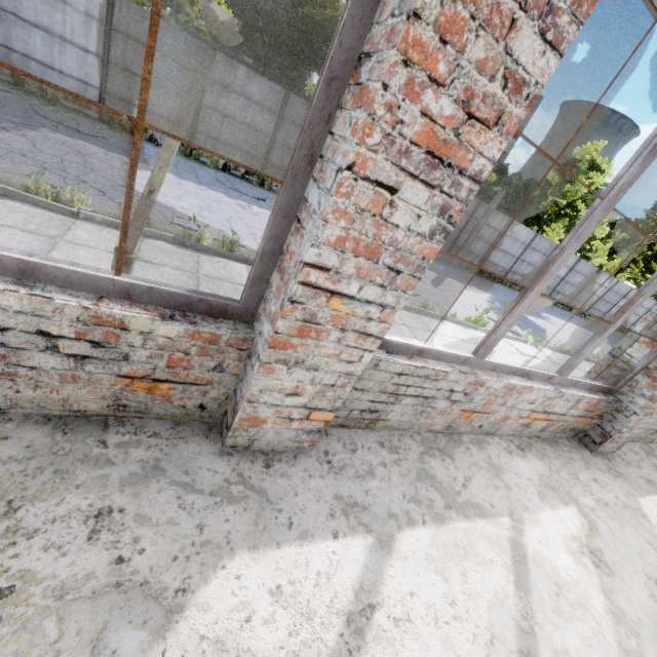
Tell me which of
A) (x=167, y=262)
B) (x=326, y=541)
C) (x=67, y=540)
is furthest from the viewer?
(x=167, y=262)

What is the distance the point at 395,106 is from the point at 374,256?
1.80 feet

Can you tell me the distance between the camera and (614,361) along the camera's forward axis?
4.04 m

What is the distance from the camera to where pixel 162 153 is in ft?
8.60

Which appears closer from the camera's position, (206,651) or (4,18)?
(206,651)

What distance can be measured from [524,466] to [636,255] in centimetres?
3730

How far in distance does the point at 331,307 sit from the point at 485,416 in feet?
7.59

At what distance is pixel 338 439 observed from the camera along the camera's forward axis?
241cm

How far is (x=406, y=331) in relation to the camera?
8.02 meters

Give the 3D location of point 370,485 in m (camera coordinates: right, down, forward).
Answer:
(0.28, 1.05, 2.20)

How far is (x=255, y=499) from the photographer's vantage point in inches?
70.2

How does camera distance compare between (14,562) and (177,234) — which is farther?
(177,234)

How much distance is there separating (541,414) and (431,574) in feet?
7.58

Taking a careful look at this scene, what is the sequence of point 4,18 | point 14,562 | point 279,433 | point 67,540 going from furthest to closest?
1. point 4,18
2. point 279,433
3. point 67,540
4. point 14,562

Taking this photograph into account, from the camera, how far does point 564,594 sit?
215cm

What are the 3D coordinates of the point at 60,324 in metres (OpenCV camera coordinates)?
(-1.17, -0.02, 1.43)

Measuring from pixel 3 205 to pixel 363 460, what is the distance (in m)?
6.57

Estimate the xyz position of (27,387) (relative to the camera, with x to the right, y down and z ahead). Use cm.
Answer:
(-143, 28, 156)

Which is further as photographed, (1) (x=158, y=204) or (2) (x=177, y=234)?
(1) (x=158, y=204)

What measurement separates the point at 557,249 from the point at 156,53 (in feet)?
49.1

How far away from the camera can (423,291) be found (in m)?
11.9

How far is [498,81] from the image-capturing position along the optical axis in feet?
3.83

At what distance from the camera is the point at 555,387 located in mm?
3271
